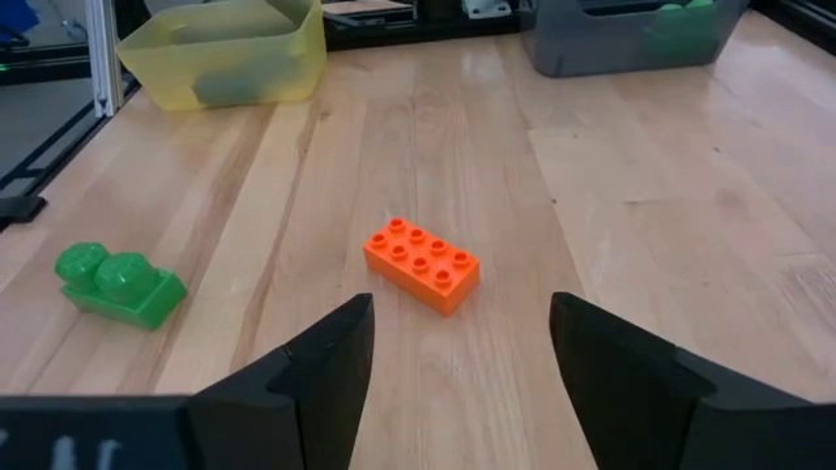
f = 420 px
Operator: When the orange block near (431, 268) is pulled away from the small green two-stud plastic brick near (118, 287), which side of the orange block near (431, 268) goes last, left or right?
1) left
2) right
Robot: 1
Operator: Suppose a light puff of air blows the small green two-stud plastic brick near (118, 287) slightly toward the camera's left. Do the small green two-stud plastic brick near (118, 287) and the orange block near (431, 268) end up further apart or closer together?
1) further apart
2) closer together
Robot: 1
